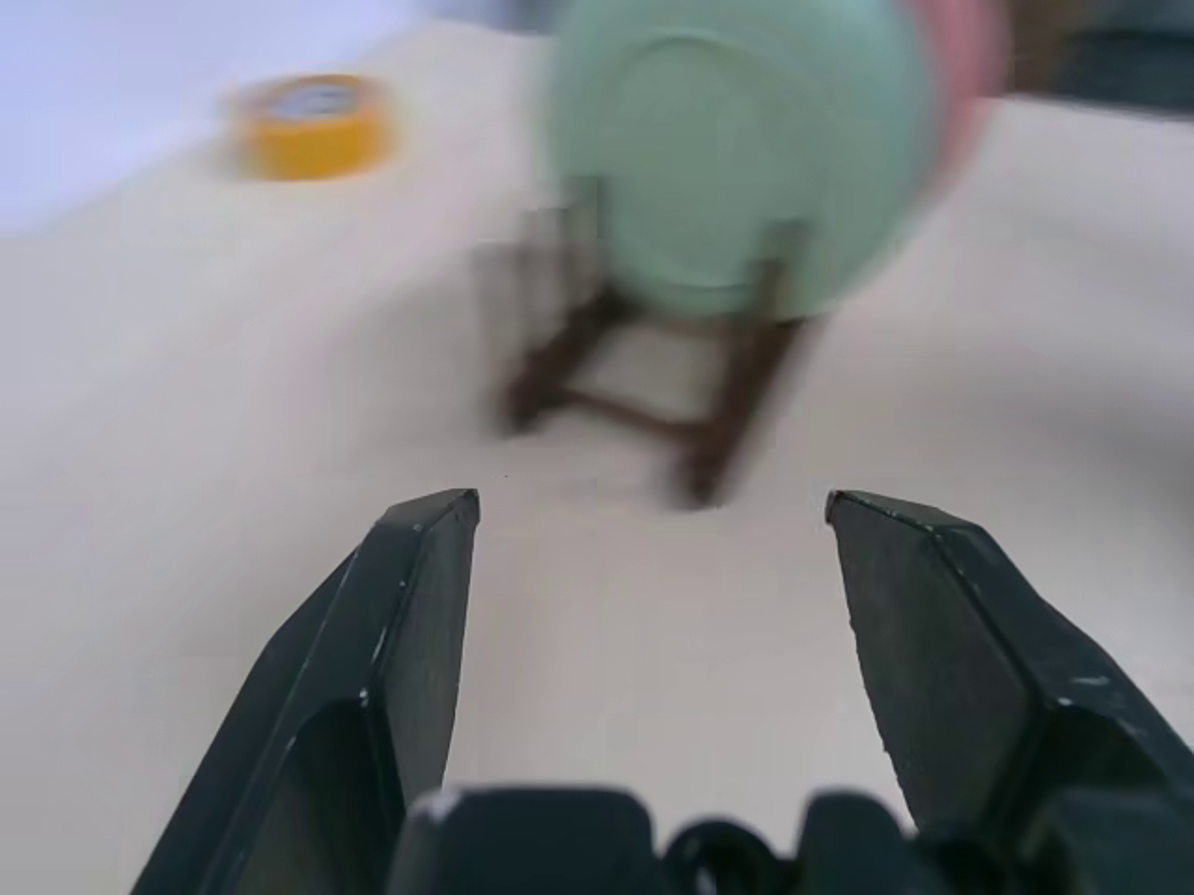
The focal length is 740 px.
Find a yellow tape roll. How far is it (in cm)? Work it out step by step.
Location: (318, 125)
Edge pixels: (247, 135), (387, 118)
Apparent span = √((387 - 247)² + (135 - 118)²) = 141 px
Physical span ≈ 9.7 cm
Depth = focal length × physical span / apparent span = 740 × 9.7 / 141 = 50.9 cm
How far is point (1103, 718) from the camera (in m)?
0.061
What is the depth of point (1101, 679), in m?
0.063
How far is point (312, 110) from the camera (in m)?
0.509
